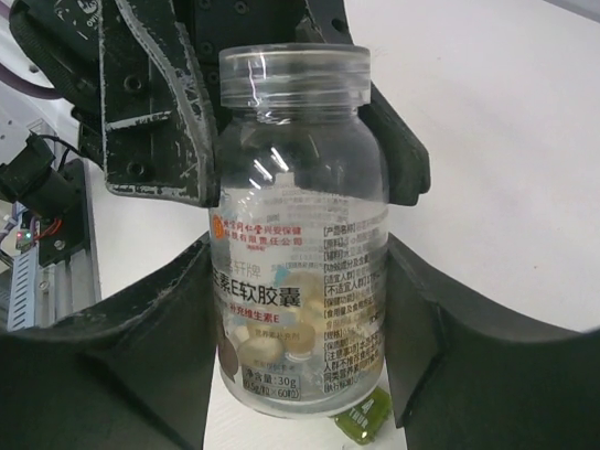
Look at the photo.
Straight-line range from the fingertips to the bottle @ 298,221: 5.3 centimetres.
